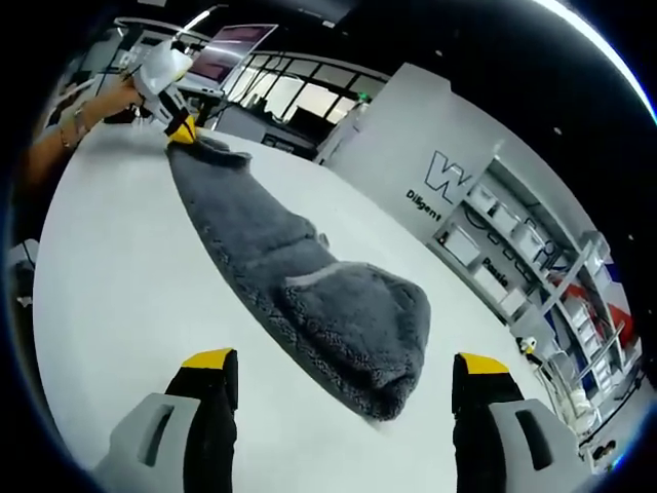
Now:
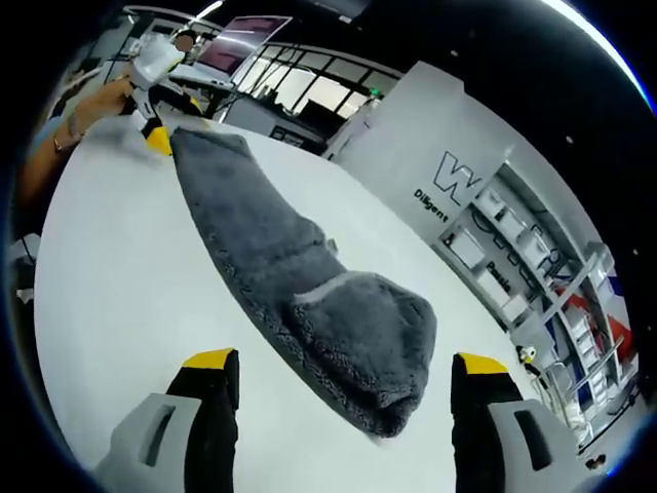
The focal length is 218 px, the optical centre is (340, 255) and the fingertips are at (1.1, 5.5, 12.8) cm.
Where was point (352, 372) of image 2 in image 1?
[345, 350]
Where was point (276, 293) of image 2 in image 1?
[269, 279]
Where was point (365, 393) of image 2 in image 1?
[360, 372]
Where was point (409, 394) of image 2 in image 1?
[404, 373]
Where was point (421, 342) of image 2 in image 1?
[414, 324]
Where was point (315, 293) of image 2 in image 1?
[306, 278]
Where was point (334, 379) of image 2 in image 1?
[327, 360]
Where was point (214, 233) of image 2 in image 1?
[208, 226]
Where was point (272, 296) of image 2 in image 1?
[265, 282]
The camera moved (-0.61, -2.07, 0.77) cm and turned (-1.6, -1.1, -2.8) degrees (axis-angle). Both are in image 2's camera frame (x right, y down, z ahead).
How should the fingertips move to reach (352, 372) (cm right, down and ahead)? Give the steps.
In image 1: (345, 350)
Lens distortion: too large to triangulate
Depth by eye ≈ 14.9 cm
Right of the camera ≈ 0.9 cm
Down from the camera ≈ 8.9 cm
From the fingertips = (right, down, depth) - fingertips = (0.9, 8.9, 14.9) - (1.1, 5.5, 12.8) = (-0.2, 3.4, 2.1) cm
Would closing now pinch that exact spot? no
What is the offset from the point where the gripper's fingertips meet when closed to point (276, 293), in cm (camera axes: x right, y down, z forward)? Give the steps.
In image 1: (269, 279)
Lens distortion: small
Without the rotation = (269, 279) rotated by (1.6, 1.1, 2.8) degrees = (273, 269)
Disparity in y = 269 - 293 = -24 px
Pixels from centre = 269 - 255 = 14 px
Depth = (focal length × move down - pixels from centre × move ahead) / disparity = (218 × (-2.07) - 14 × 0.77) / (-24) = (-451.26 - 10.78) / (-24) = -462.04 / (-24) = 19.3 cm
Right of the camera ≈ -5.9 cm
Down from the camera ≈ 3.4 cm
From the fingertips = (right, down, depth) - fingertips = (-5.9, 3.4, 19.3) - (1.1, 5.5, 12.8) = (-7.0, -2.1, 6.5) cm
Would closing now pinch that exact spot? no
